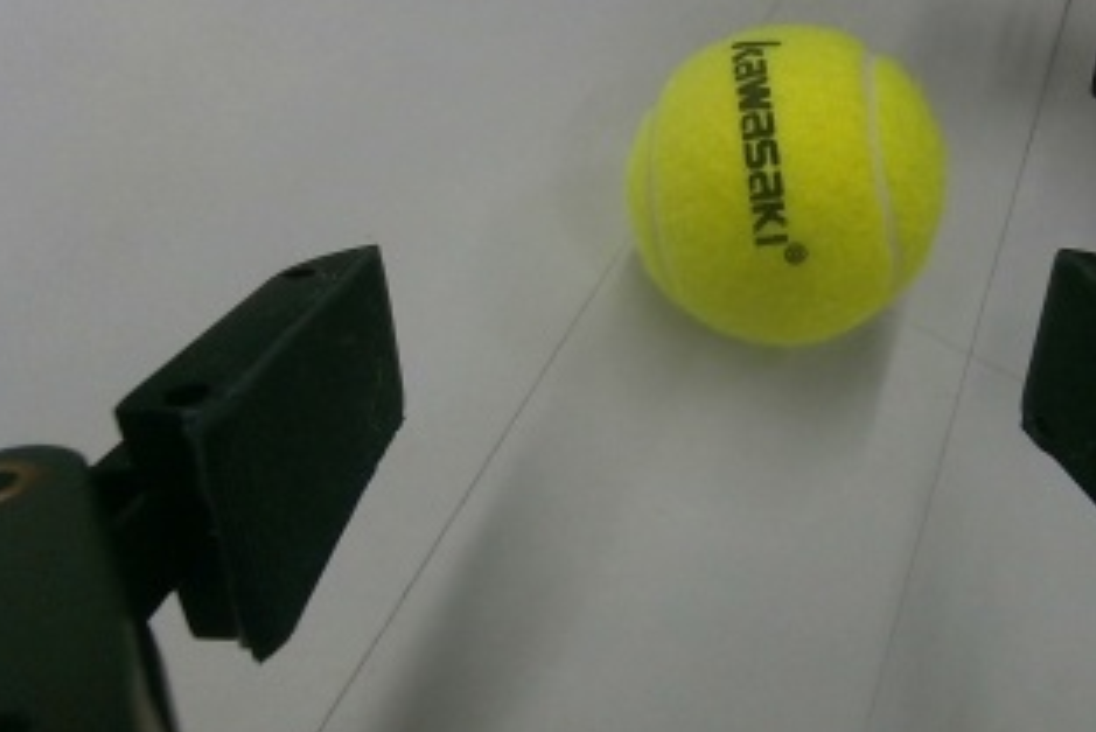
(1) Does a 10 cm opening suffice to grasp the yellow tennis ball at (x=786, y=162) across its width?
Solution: yes
